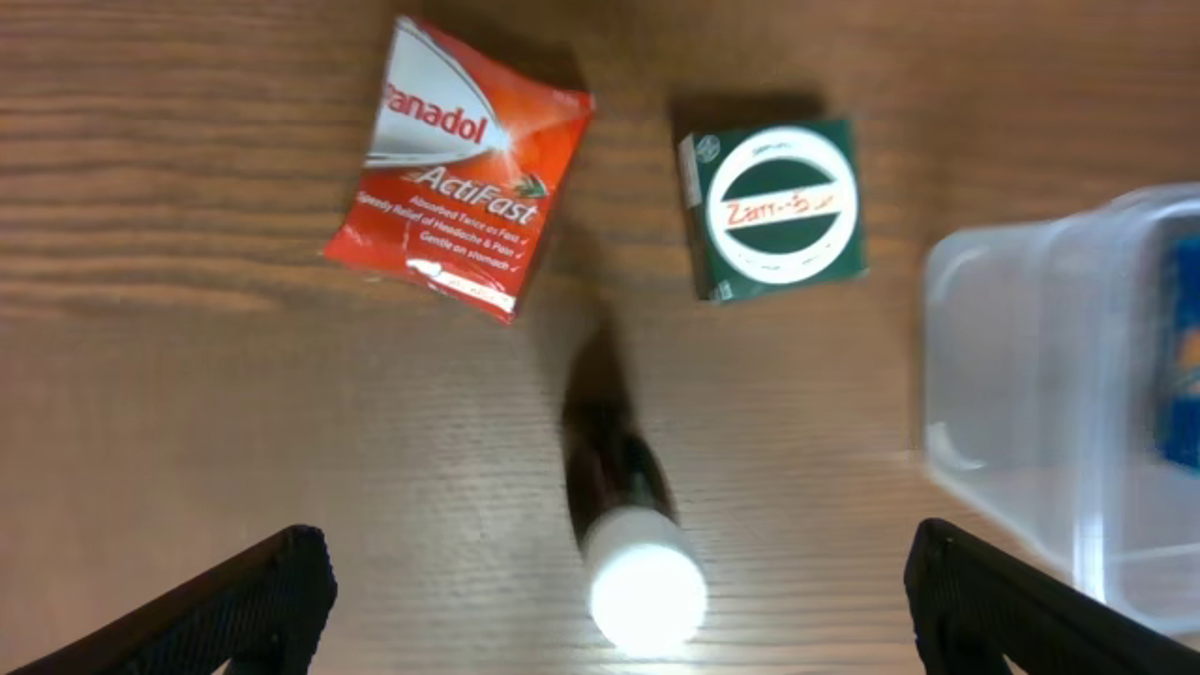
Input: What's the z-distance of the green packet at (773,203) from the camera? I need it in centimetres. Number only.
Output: 22.7
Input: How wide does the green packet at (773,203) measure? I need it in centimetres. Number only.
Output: 6.5
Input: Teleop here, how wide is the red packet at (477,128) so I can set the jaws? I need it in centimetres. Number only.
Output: 6.2
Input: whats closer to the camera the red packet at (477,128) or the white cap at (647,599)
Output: white cap
